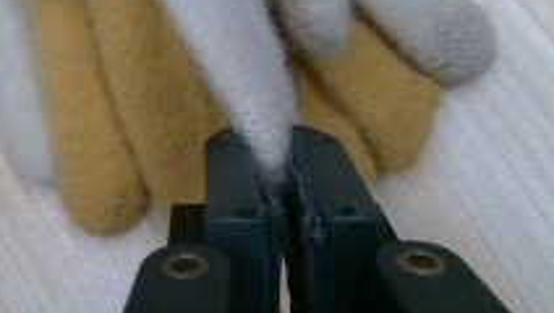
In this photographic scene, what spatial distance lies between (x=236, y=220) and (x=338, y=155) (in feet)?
0.077

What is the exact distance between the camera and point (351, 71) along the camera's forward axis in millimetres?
144

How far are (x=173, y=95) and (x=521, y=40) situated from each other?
98mm

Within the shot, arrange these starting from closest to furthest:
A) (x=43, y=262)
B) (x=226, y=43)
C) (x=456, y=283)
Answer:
(x=456, y=283), (x=226, y=43), (x=43, y=262)

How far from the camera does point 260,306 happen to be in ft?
0.252

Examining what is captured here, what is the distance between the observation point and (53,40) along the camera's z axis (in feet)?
0.447

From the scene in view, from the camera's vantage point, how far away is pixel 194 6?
0.096 meters

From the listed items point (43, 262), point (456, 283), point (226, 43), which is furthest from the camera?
point (43, 262)

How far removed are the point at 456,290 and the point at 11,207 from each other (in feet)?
0.392

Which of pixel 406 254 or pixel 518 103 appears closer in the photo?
pixel 406 254

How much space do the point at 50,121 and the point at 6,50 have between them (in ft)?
0.079

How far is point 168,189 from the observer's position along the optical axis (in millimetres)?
121

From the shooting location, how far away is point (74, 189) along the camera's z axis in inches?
5.42

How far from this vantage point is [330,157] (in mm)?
91

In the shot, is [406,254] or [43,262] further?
[43,262]

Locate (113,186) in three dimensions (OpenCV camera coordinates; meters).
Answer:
(-0.038, 0.007, 0.130)

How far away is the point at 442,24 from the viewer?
14.6 centimetres

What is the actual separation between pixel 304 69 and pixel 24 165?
77mm

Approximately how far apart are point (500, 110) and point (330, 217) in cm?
9.7

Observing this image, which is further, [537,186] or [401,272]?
[537,186]

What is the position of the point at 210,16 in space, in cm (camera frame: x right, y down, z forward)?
(-1.1, -2.4, 9.6)

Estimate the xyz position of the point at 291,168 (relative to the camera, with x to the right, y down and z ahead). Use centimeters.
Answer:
(0.2, 0.2, 9.4)

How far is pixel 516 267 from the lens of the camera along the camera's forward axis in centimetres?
15.3
